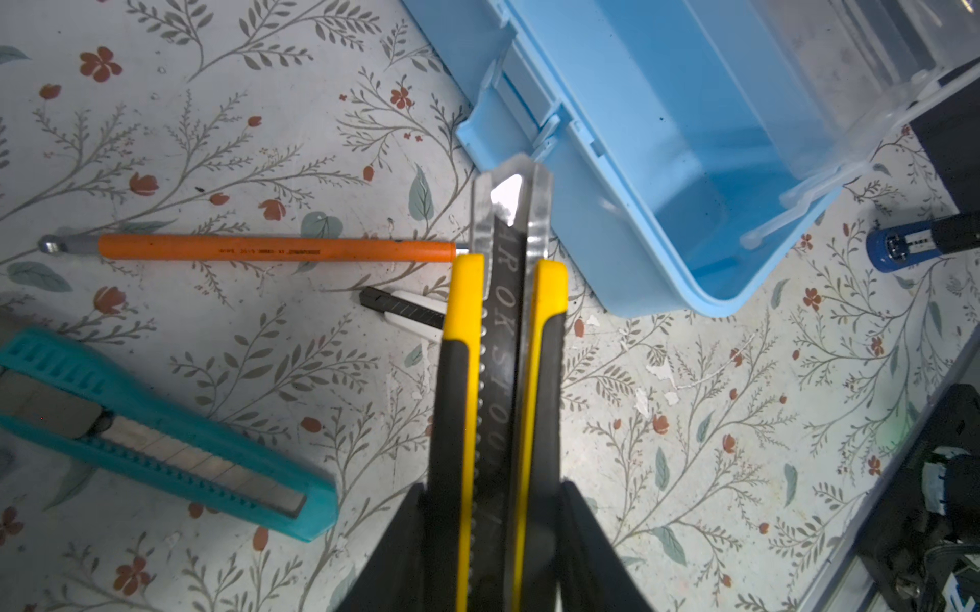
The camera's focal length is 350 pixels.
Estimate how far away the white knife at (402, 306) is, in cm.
17.5
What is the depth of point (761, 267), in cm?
16.7
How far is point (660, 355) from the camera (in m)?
0.232
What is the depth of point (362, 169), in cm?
19.5
